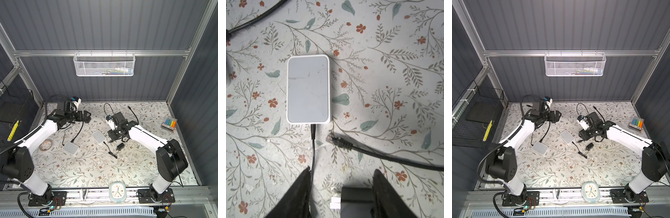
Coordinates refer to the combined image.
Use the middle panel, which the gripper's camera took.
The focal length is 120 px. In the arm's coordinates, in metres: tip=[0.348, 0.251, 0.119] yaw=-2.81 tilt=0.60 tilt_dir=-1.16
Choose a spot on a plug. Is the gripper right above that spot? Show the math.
Plug: pixel (334, 139)
Where the gripper would land: (344, 148)
Error right in the picture ≈ -0.015 m
Error up in the picture ≈ 0.015 m
Picture right, in the arm's axes = (cos(yaw), sin(yaw)) = (cos(-2.81), sin(-2.81)) = (-0.946, -0.326)
Picture up, in the arm's axes = (-sin(yaw), cos(yaw)) = (0.326, -0.946)
Move = error right × picture right + error up × picture up = -0.015 × (-0.946, -0.326) + 0.015 × (0.326, -0.946) = (0.019, -0.009) m
Target = tip + move = (0.348, 0.251) + (0.019, -0.009) = (0.367, 0.242) m
Length of the move = √(0.019² + (-0.009)²) = 0.021 m
Lined up (within 0.02 m)? 0.021 ≥ 0.02, so no
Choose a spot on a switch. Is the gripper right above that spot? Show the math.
Switch: pixel (308, 88)
Where the gripper would land: (344, 148)
Error right in the picture ≈ -0.056 m
Error up in the picture ≈ 0.090 m
Picture right, in the arm's axes = (cos(yaw), sin(yaw)) = (cos(-2.81), sin(-2.81)) = (-0.946, -0.326)
Picture up, in the arm's axes = (-sin(yaw), cos(yaw)) = (0.326, -0.946)
Move = error right × picture right + error up × picture up = -0.056 × (-0.946, -0.326) + 0.090 × (0.326, -0.946) = (0.082, -0.067) m
Target = tip + move = (0.348, 0.251) + (0.082, -0.067) = (0.430, 0.184) m
Length of the move = √(0.082² + (-0.067)²) = 0.106 m
Lined up (within 0.02 m)? 0.106 ≥ 0.02, so no
